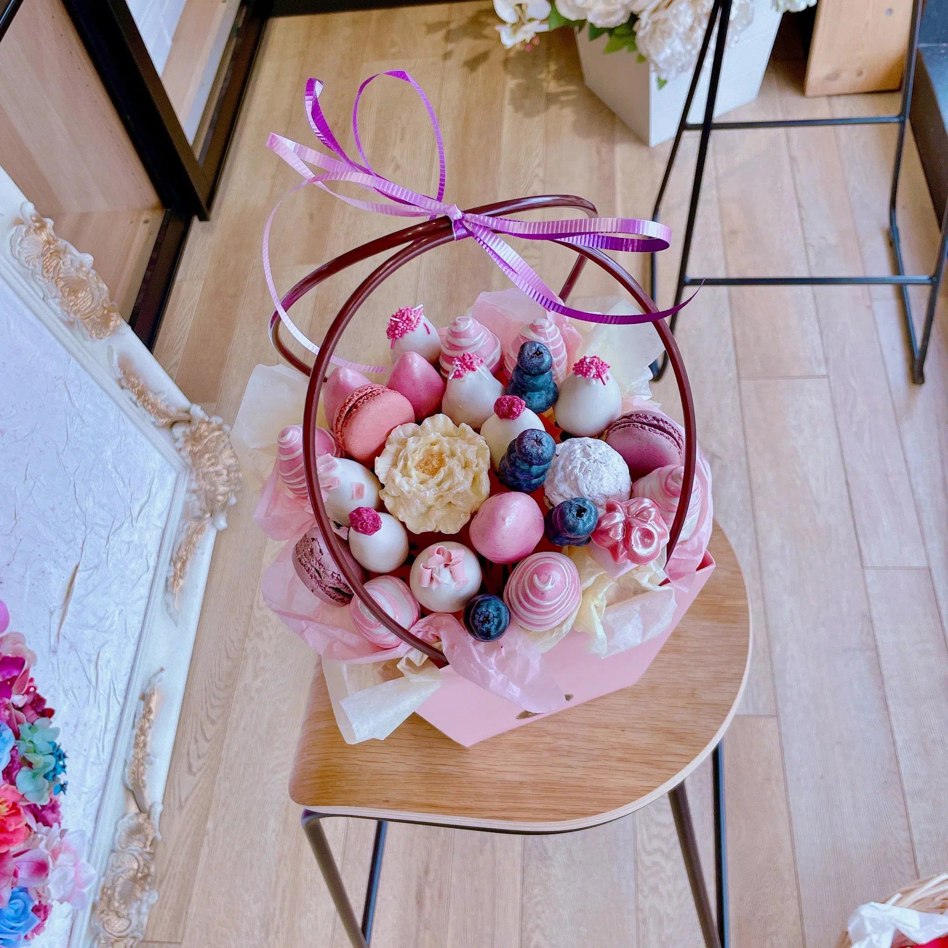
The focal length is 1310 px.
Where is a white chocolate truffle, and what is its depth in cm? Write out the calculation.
Position in the image: (587, 473)
Endpoints: (546, 472), (630, 478)
Size in the image = sqrt((630 - 546)^2 + (478 - 472)^2) = 84 px
Physical size ≈ 4.2 cm
Depth = focal length * physical size / size in the image = 1310 * 4.2 / 84 = 65.5 cm
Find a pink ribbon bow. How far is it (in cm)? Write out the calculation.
Position in the image: (460, 221)
Endpoints: (270, 145), (687, 300)
Size in the image = sqrt((687 - 270)^2 + (300 - 145)^2) = 445 px
Physical size ≈ 21.4 cm
Depth = focal length * physical size / size in the image = 1310 * 21.4 / 445 = 63.0 cm
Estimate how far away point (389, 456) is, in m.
0.672
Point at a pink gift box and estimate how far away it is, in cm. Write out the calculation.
Position in the image: (567, 669)
Endpoints: (436, 726), (712, 570)
Size in the image = sqrt((712 - 436)^2 + (726 - 570)^2) = 317 px
Physical size ≈ 17.1 cm
Depth = focal length * physical size / size in the image = 1310 * 17.1 / 317 = 70.7 cm
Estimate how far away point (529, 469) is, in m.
0.644
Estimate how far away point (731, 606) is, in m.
0.774
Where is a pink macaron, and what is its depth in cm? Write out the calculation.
Position in the image: (646, 441)
Endpoints: (605, 431), (684, 449)
Size in the image = sqrt((684 - 605)^2 + (449 - 431)^2) = 81 px
Physical size ≈ 4.2 cm
Depth = focal length * physical size / size in the image = 1310 * 4.2 / 81 = 67.9 cm
